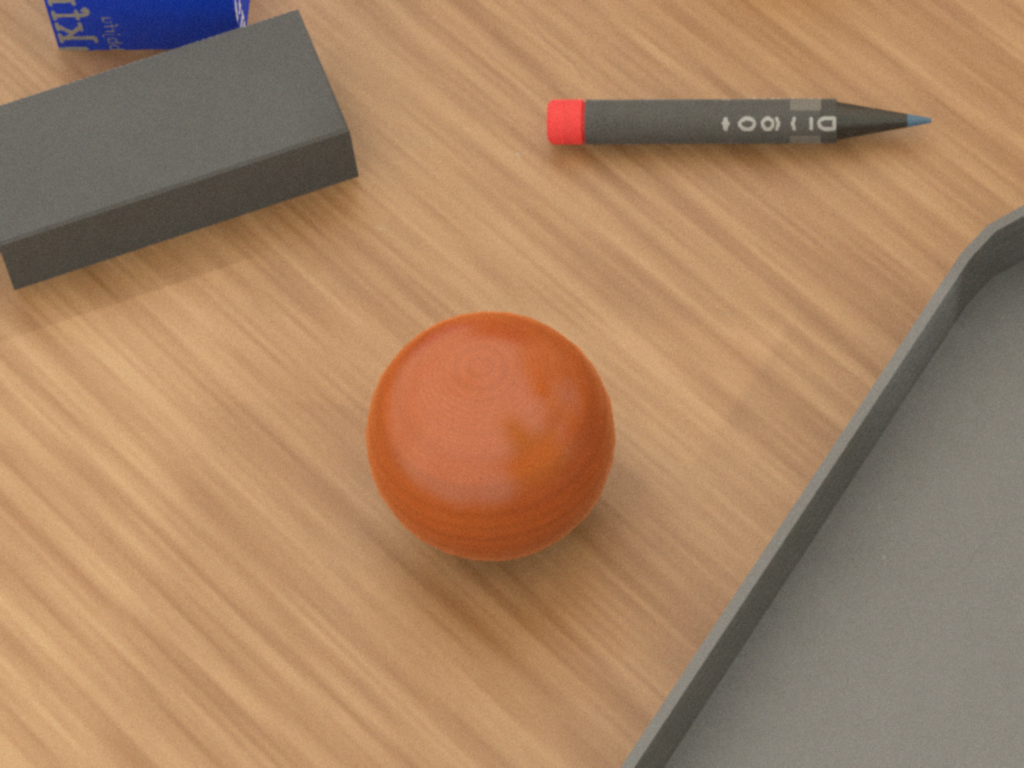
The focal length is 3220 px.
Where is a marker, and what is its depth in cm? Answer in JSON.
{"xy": [717, 121], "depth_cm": 80.1}
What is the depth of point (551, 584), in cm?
74.3
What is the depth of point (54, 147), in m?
0.800
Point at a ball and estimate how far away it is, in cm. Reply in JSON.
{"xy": [490, 436], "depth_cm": 70.4}
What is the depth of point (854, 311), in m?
0.778
